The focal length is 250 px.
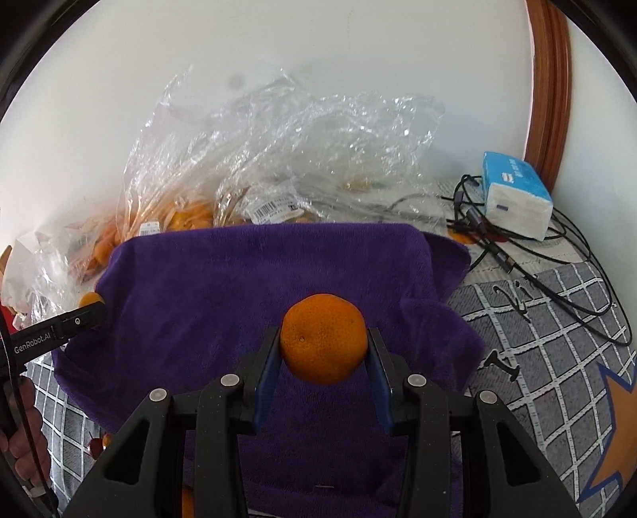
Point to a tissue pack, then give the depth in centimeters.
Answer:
(518, 195), 20.1 centimeters

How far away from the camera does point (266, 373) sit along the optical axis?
0.079 metres

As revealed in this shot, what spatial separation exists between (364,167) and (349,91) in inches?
4.53

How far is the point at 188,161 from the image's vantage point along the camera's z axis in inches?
10.39

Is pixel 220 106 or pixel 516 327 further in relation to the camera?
pixel 220 106

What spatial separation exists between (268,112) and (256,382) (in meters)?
0.289

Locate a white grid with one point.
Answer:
[550,359]

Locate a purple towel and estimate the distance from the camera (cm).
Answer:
(259, 287), 20.9 cm

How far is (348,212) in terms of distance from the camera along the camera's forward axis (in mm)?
229

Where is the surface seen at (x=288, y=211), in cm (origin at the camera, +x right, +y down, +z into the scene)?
(-3.5, -5.9, 23.7)

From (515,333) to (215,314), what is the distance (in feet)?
0.816

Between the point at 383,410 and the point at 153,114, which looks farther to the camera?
the point at 153,114

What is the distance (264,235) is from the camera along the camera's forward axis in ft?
0.710

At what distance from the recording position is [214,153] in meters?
0.265

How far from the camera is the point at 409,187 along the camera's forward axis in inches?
10.38

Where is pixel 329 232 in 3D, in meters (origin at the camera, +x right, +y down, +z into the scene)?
(0.005, -0.033, 0.205)

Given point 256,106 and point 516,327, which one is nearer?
point 516,327

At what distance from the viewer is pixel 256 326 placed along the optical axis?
0.181 m

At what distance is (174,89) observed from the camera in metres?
0.157

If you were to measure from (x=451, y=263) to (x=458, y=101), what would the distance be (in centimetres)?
27.1
